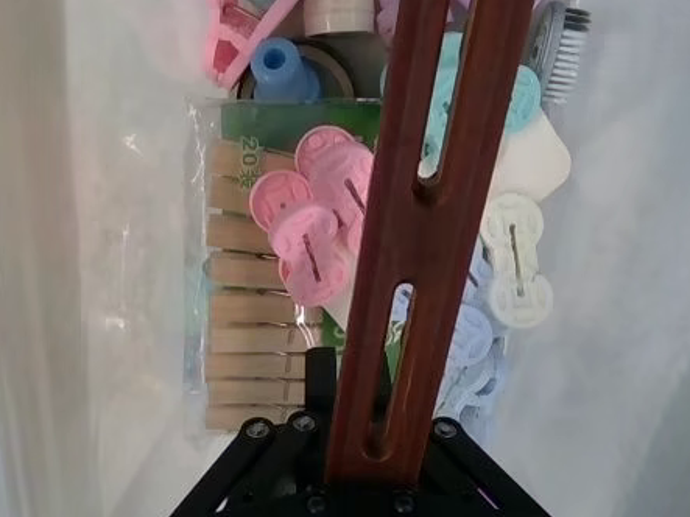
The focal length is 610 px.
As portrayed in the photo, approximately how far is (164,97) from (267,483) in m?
0.177

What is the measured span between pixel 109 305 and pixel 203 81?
4.44 inches

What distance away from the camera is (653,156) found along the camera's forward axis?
10.67 inches

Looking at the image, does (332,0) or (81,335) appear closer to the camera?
(332,0)

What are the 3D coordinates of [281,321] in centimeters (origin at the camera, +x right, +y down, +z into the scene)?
(-2.8, 2.8, 26.8)

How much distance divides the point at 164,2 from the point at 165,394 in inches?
7.00

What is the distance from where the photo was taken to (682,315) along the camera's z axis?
295 millimetres

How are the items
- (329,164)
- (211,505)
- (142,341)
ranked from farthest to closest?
(142,341) → (329,164) → (211,505)

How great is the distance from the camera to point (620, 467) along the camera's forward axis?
325 mm

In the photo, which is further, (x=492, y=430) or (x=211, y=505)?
(x=492, y=430)

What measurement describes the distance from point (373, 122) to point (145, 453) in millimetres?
203

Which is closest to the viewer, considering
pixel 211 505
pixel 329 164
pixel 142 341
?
pixel 211 505

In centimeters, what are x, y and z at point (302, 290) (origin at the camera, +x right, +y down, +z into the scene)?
(-1.7, 1.3, 25.0)

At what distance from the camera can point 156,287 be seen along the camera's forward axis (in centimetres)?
27.7

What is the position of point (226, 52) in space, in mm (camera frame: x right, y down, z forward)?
(-48, -82, 246)

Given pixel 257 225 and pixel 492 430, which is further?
pixel 492 430

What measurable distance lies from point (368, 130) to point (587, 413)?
183mm

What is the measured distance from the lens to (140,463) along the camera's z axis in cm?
31.0

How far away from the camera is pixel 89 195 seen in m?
0.264

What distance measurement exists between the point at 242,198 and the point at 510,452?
19.1cm

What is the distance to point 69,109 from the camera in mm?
254

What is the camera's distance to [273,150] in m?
0.250

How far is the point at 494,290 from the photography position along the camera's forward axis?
257 mm
